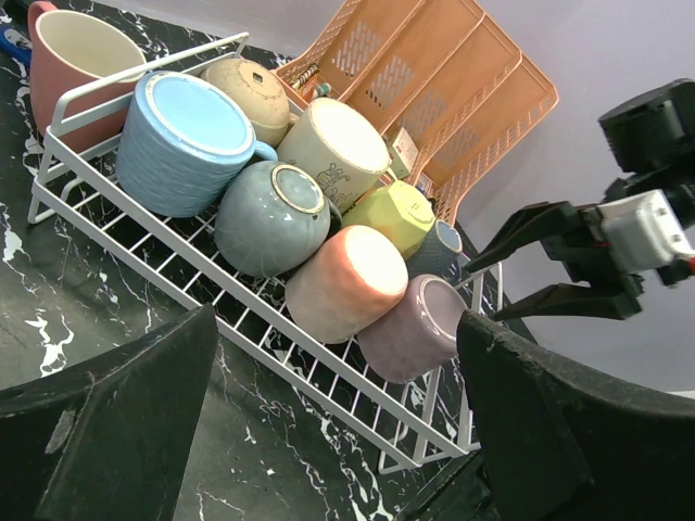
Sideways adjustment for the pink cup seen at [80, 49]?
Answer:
left 22.8 cm
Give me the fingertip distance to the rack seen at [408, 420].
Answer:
22.6 cm
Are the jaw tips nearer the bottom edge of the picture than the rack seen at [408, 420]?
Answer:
no
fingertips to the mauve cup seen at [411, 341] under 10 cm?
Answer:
no
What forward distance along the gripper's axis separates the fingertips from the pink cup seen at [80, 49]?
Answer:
29.7 cm
